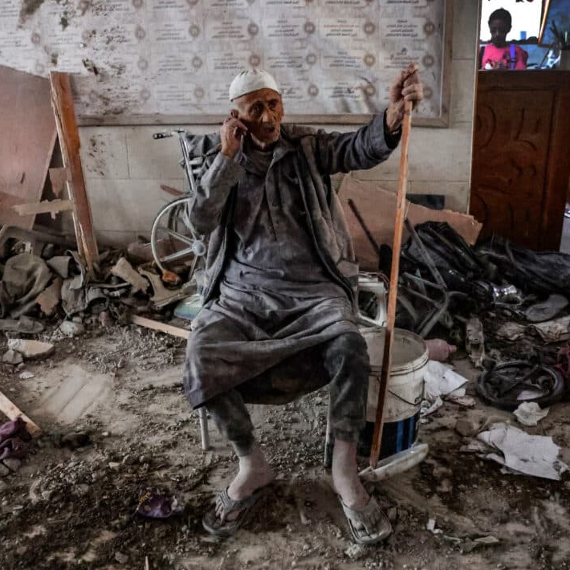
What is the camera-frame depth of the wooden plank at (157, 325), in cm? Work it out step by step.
Edges: (131, 319), (189, 335)
True size parallel to the image plane ≈ 39.6 cm
Apparent size = √((189 - 131)² + (335 - 319)²) = 60 px
Focal length ≈ 640 px
Depth = focal length · true size / apparent size = 640 · 39.6 / 60 = 422.4 cm
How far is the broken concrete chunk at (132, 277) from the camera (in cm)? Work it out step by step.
Edges: (115, 262), (145, 292)
True size parallel to the image plane ≈ 30.2 cm
Apparent size = √((145 - 115)² + (292 - 262)²) = 42 px
Depth = focal length · true size / apparent size = 640 · 30.2 / 42 = 460.2 cm
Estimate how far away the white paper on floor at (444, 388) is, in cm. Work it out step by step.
Edges: (429, 360), (429, 414)
True size parallel to the image plane ≈ 28.5 cm
Apparent size = 414 - 360 = 54 px
Depth = focal length · true size / apparent size = 640 · 28.5 / 54 = 337.8 cm
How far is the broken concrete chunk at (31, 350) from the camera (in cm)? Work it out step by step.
Edges: (7, 347), (53, 350)
True size parallel to the image plane ≈ 28.4 cm
Apparent size = √((53 - 7)² + (350 - 347)²) = 46 px
Depth = focal length · true size / apparent size = 640 · 28.4 / 46 = 395.1 cm
